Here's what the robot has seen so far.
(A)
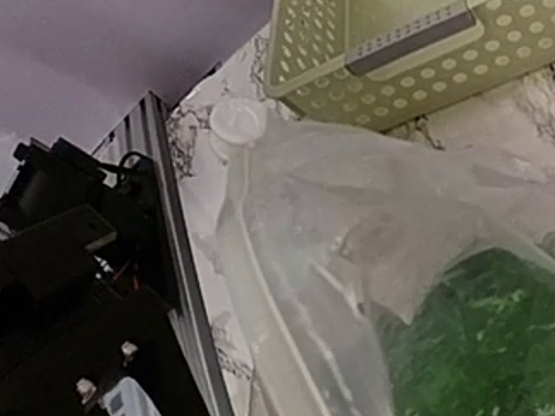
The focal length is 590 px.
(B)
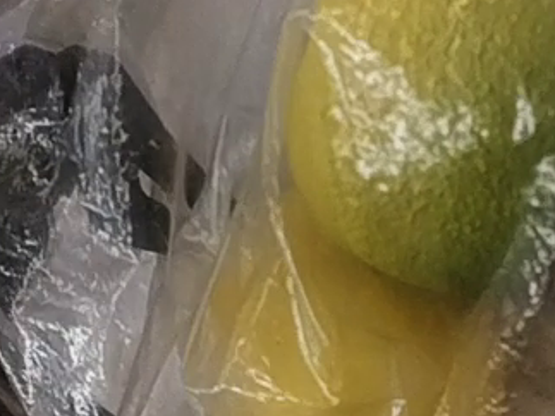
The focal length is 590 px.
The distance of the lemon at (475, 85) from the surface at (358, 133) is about 2.2 cm.
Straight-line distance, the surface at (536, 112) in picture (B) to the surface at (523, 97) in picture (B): 0.4 cm.
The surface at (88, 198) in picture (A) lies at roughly 47.6 cm from the camera.
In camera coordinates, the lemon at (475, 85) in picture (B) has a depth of 9.4 cm.
